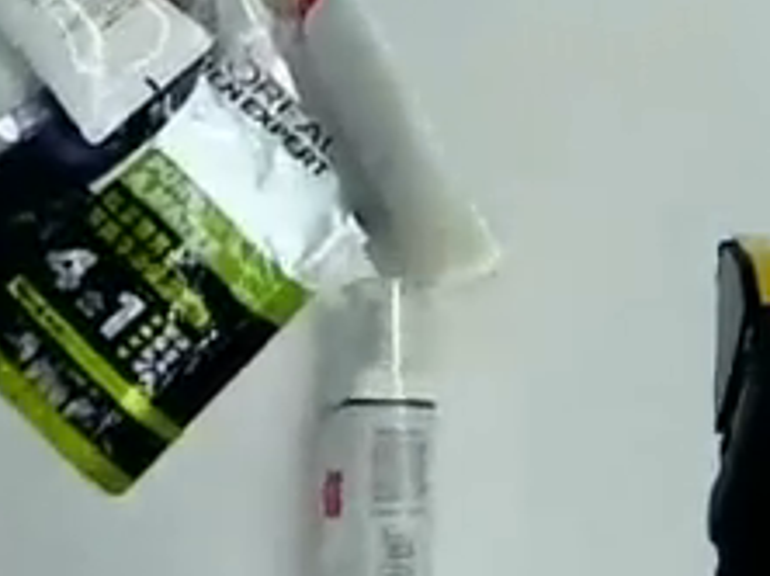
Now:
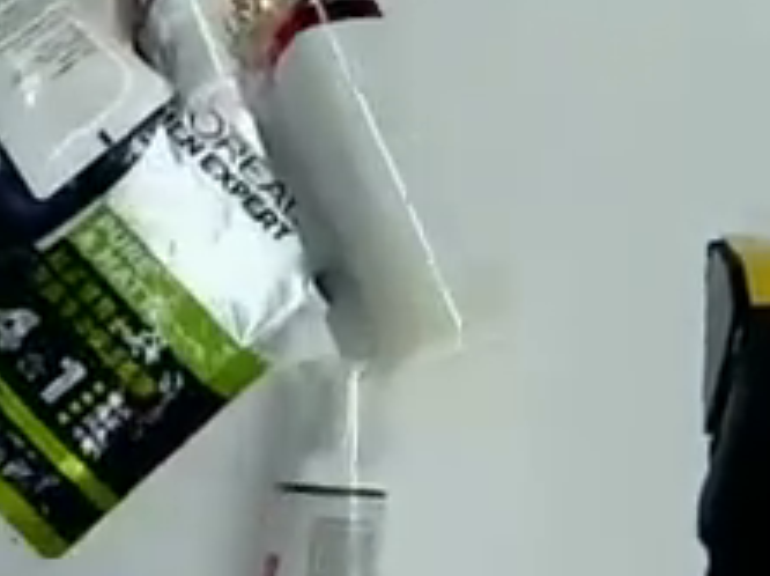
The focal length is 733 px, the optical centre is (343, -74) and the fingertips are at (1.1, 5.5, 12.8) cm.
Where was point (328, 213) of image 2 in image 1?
[361, 148]
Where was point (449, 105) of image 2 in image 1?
[463, 54]
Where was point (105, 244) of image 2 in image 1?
[157, 183]
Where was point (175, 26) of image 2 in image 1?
out of view
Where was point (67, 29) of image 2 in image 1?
out of view
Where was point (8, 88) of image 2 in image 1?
[58, 40]
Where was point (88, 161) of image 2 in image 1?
[136, 106]
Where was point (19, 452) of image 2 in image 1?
[81, 390]
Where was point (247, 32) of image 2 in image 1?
out of view
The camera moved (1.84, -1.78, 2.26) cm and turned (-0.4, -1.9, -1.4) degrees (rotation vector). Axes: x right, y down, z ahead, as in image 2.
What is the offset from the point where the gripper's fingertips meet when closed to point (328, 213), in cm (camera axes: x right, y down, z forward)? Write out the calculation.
Same point in image 1: (361, 148)
Lens distortion: too large to triangulate
Depth ≈ 23.1 cm
Right of the camera ≈ -0.5 cm
Down from the camera ≈ 9.6 cm
From the fingertips = (right, down, depth) - fingertips = (-0.5, 9.6, 23.1) - (1.1, 5.5, 12.8) = (-1.6, 4.1, 10.3) cm
Between the fingers? no
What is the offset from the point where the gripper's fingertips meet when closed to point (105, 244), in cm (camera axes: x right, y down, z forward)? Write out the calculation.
Same point in image 1: (157, 183)
Lens distortion: too large to triangulate
Depth ≈ 20.5 cm
Right of the camera ≈ -7.4 cm
Down from the camera ≈ 10.0 cm
From the fingertips = (right, down, depth) - fingertips = (-7.4, 10.0, 20.5) - (1.1, 5.5, 12.8) = (-8.5, 4.5, 7.7) cm
Between the fingers? no
